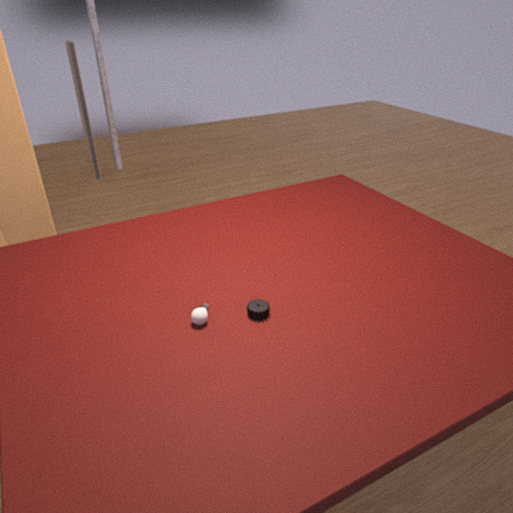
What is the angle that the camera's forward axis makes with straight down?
59 degrees
